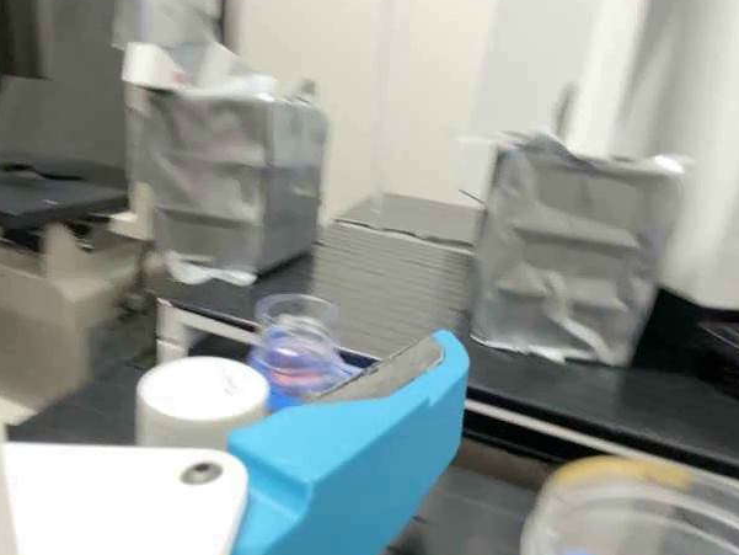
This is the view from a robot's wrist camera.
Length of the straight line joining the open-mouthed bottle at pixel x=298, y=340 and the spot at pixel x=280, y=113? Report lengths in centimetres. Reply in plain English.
The estimated distance from the spot at pixel x=280, y=113 to the open-mouthed bottle at pixel x=298, y=340 is 18.4 cm.

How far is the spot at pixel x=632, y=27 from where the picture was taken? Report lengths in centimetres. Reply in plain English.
Measured from the camera, the spot at pixel x=632, y=27 is 26.5 cm away.

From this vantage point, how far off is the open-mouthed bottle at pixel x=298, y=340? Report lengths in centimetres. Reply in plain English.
Along the camera's viewing axis, the open-mouthed bottle at pixel x=298, y=340 is 21.9 cm out.

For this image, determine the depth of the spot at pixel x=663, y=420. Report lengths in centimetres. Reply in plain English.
The range from the camera to the spot at pixel x=663, y=420 is 25.6 cm.

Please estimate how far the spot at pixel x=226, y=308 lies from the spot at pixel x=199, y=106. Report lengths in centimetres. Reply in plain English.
Measured in 3D, the distance from the spot at pixel x=226, y=308 to the spot at pixel x=199, y=106 is 13.1 cm.

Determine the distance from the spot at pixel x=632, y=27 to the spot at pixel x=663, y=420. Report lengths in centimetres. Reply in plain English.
Measured point to point, the spot at pixel x=632, y=27 and the spot at pixel x=663, y=420 are 19.1 cm apart.

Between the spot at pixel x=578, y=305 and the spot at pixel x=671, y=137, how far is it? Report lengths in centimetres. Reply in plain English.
Measured in 3D, the distance from the spot at pixel x=671, y=137 to the spot at pixel x=578, y=305 is 12.2 cm.

